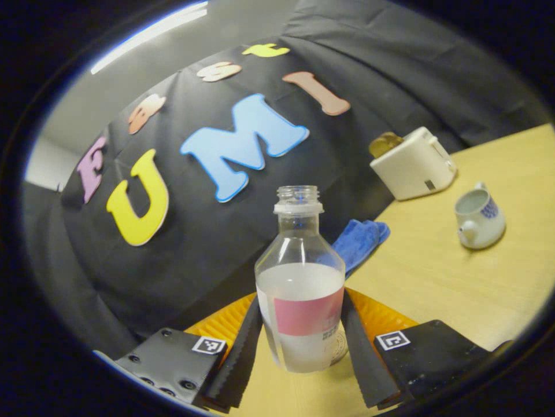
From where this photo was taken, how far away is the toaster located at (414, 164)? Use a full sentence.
The distance from the camera to the toaster located at (414, 164) is 361 millimetres.
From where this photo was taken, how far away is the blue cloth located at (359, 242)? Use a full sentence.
The distance from the camera to the blue cloth located at (359, 242) is 455 millimetres.
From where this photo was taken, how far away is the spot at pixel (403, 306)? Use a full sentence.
The distance from the camera to the spot at pixel (403, 306) is 187 millimetres.
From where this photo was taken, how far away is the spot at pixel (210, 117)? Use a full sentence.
The distance from the camera to the spot at pixel (210, 117) is 619 millimetres.
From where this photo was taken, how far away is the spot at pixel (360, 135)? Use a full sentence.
The distance from the camera to the spot at pixel (360, 135) is 605 millimetres.
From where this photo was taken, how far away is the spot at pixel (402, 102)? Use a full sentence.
The distance from the camera to the spot at pixel (402, 102) is 603 millimetres.
